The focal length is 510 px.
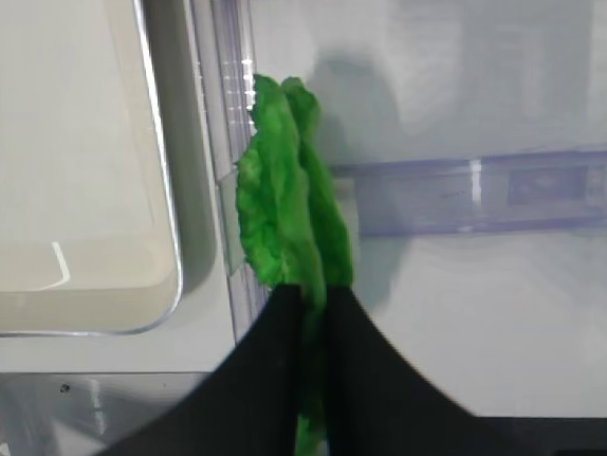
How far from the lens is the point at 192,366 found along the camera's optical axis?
0.879 feet

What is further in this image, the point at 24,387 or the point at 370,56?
the point at 24,387

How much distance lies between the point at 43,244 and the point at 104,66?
0.300 feet

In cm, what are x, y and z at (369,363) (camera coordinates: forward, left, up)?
(8.4, -1.1, -2.2)

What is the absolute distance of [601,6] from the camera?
0.190m

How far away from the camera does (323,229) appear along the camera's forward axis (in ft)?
0.425

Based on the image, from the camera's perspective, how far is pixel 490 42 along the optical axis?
0.651ft

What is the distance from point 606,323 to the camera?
0.233 metres

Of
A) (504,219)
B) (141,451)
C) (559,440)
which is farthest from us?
(559,440)

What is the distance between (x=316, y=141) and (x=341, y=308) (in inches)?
4.97

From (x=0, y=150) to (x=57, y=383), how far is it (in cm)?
39.6

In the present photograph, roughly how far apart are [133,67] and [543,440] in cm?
26.7

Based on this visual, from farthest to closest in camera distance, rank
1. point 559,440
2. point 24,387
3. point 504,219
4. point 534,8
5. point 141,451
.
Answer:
point 24,387 > point 559,440 > point 504,219 > point 534,8 > point 141,451

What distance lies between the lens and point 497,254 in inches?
8.96

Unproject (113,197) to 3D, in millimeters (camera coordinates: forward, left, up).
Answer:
(237, 86, 14)

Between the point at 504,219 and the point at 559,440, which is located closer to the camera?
the point at 504,219

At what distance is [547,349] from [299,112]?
17.4cm

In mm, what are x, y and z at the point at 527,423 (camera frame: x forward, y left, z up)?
(260, -111, -97)

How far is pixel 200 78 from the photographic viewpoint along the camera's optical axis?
8.52 inches

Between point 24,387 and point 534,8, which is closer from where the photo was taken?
point 534,8

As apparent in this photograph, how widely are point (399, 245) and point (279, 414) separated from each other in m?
0.169

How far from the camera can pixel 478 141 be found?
8.33 inches

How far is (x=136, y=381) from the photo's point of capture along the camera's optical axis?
547 mm
